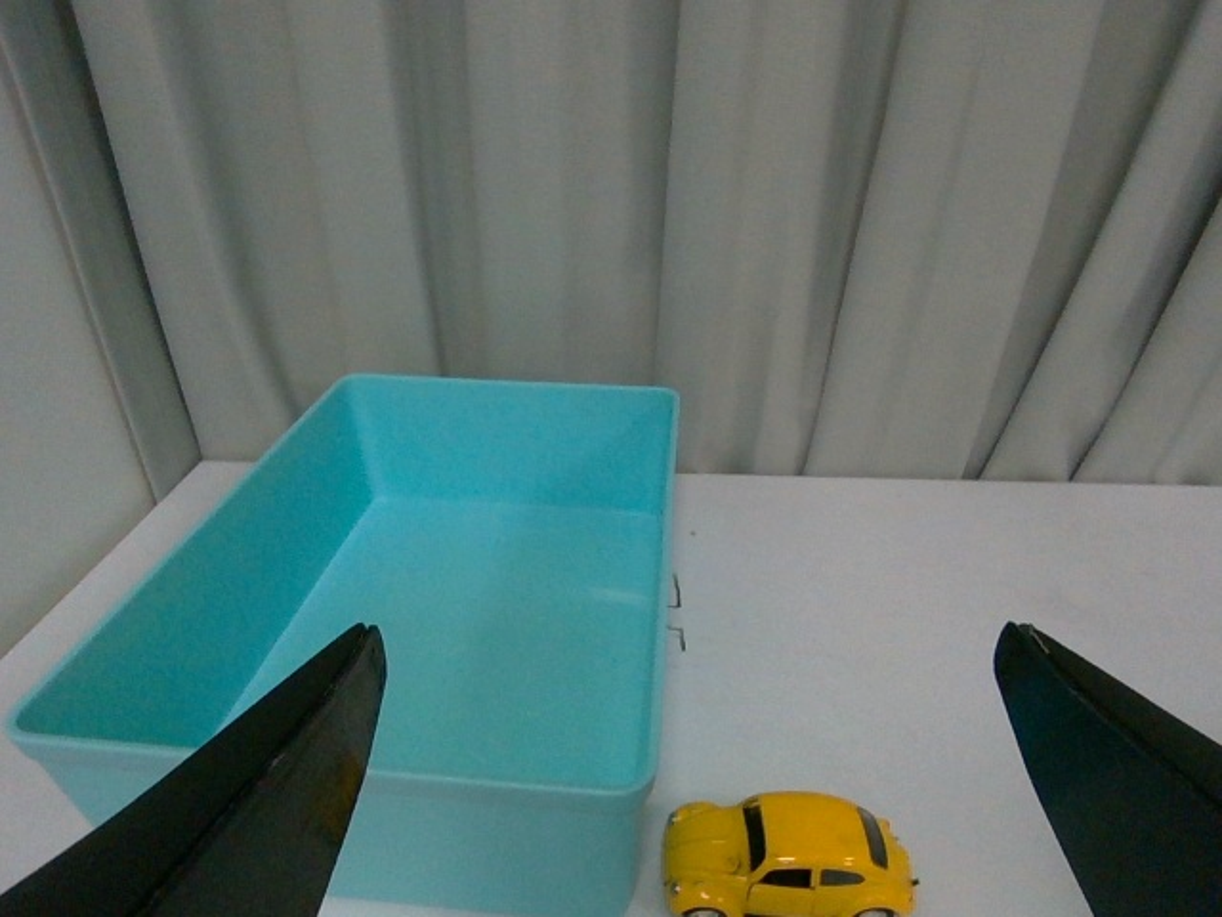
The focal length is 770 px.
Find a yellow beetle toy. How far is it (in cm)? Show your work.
Position in the image: (791, 853)
Opposite edges: (663, 853), (907, 853)
Span in the image = 907 - 663 = 244 px
Actual span ≈ 10.1 cm
Depth = focal length * actual span / span in the image = 770 * 10.1 / 244 = 31.9 cm
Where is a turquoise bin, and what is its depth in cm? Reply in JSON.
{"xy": [499, 390], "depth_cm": 52.5}
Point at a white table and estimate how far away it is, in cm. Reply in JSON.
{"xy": [955, 612], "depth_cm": 49.1}
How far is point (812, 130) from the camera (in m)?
0.471
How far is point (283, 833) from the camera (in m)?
0.075
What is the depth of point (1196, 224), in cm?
49.7
